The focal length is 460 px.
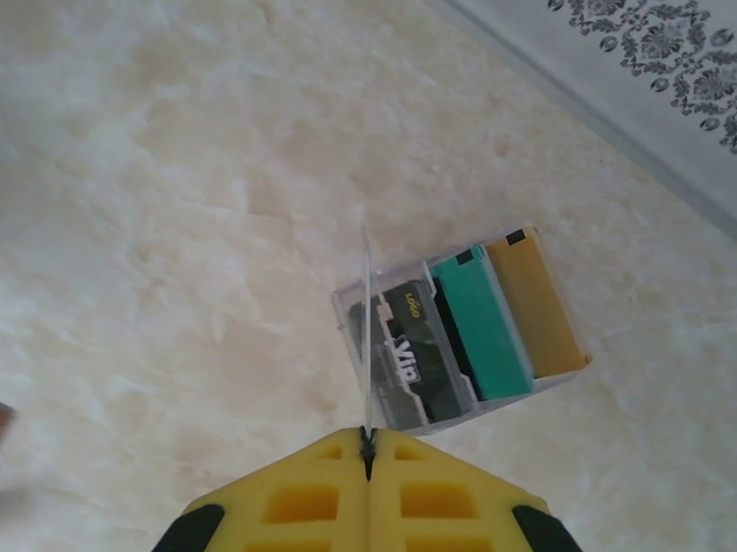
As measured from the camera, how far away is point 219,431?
0.912 ft

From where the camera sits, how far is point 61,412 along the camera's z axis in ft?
0.846

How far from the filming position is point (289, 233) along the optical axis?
0.324 m

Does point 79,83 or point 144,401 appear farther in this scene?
point 79,83

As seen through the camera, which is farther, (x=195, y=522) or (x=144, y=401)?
(x=144, y=401)

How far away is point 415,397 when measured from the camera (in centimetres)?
28.5

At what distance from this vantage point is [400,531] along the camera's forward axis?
58mm

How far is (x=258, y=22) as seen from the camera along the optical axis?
1.187 feet

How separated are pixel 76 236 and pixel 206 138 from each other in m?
0.108

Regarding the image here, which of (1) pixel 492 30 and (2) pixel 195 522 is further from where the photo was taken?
(1) pixel 492 30

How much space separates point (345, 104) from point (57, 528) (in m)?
0.334

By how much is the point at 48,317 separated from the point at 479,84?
0.375 metres

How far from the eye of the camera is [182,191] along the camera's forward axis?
0.311m

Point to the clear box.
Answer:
(346,312)

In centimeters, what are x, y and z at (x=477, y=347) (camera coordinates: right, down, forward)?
(6.8, 4.5, 28.5)

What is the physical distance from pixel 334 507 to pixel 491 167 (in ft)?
1.181

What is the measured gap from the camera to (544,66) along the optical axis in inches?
17.12

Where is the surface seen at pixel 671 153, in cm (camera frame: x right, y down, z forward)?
(30.0, -12.2, 45.3)
